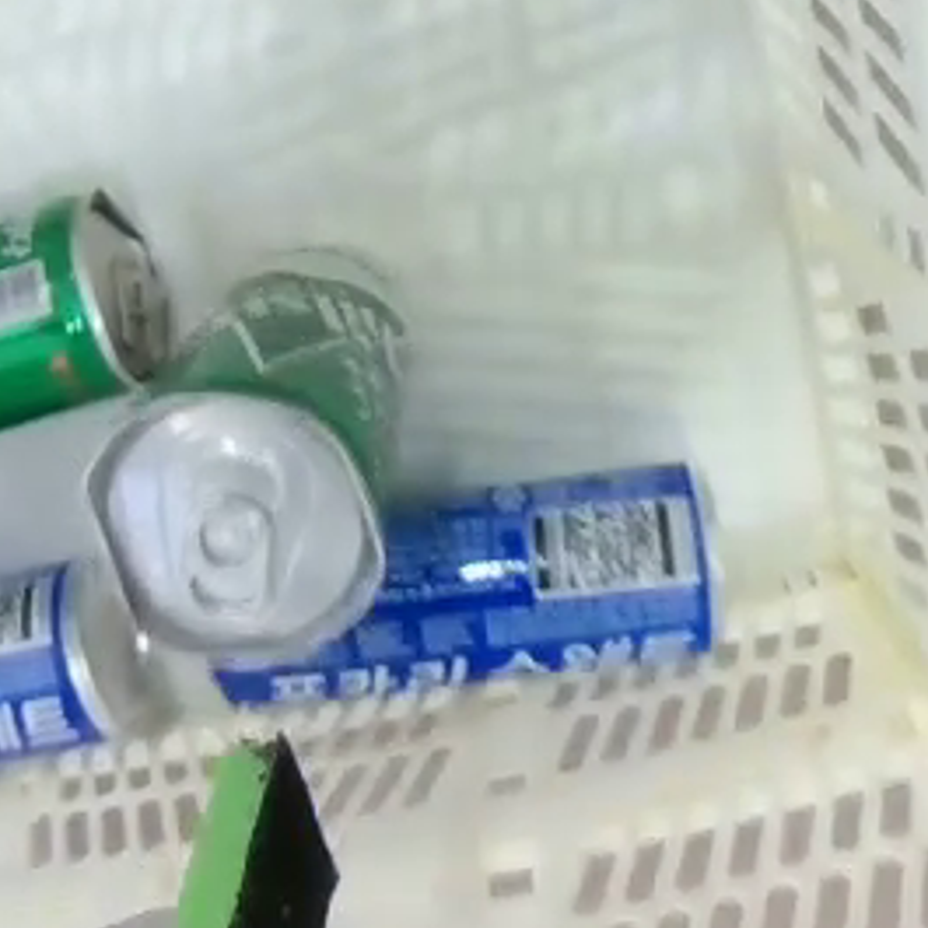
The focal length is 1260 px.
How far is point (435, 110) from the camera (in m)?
0.317
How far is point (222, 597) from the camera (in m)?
0.212
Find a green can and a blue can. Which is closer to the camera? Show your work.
Green can: at (26, 316), depth ~ 27.3 cm
Blue can: at (572, 572), depth ~ 32.0 cm
Compare the depths: 27.3 < 32.0
Answer: green can
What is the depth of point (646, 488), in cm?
33.0
